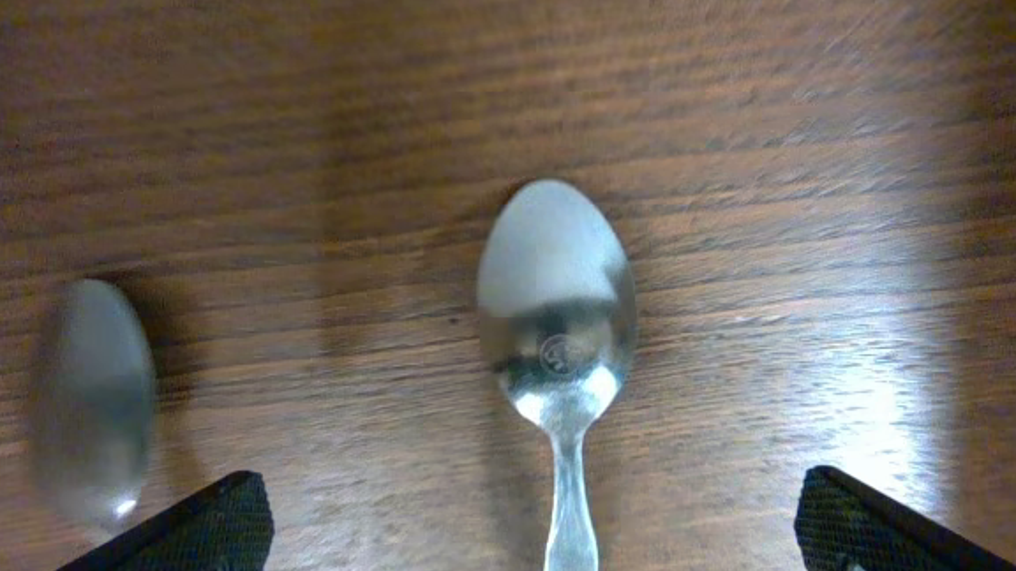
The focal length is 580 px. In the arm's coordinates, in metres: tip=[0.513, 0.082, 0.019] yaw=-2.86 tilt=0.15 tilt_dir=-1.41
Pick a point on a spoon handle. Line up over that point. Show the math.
Spoon handle: at (574, 552)
Where the gripper would land: (530, 427)
Offset right in the image: about 0.009 m
Offset up in the image: about -0.026 m
Image right, in the arm's axes = (cos(yaw), sin(yaw)) = (cos(-2.86), sin(-2.86)) = (-0.961, -0.278)
Image up, in the arm's axes = (-sin(yaw), cos(yaw)) = (0.278, -0.961)
Move = offset right * image right + offset up * image up = 0.009 * (-0.961, -0.278) + (-0.026) * (0.278, -0.961) = (-0.016, 0.022) m
New position = tip + move = (0.513, 0.082) + (-0.016, 0.022) = (0.497, 0.104) m
Distance to move = sqrt((-0.016)^2 + 0.022^2) = 0.027 m
Lined up before moving (within 0.02 m)? 0.027 >= 0.02, so no
